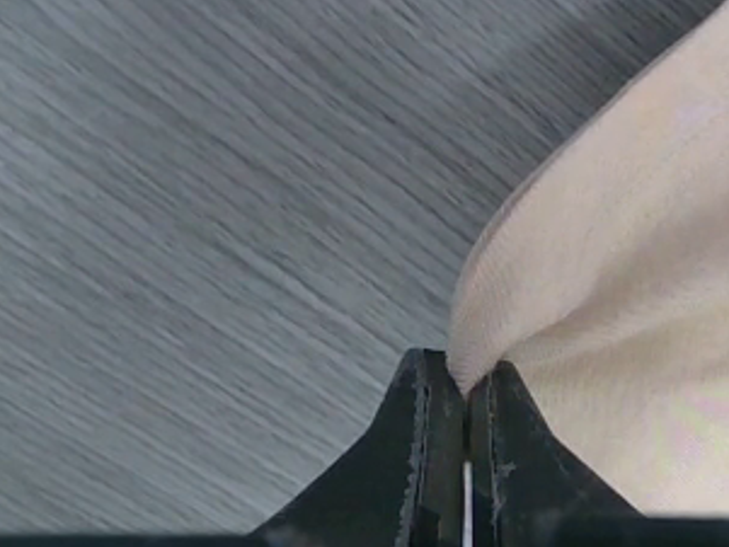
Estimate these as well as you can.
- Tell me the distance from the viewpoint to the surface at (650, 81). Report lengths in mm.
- 195 mm
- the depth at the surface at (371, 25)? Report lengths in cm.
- 19.5 cm
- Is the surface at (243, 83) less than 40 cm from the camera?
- yes
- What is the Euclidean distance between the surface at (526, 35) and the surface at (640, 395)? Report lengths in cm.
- 8.6 cm
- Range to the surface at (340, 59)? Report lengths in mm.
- 197 mm
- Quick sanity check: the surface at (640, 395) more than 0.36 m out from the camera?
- no
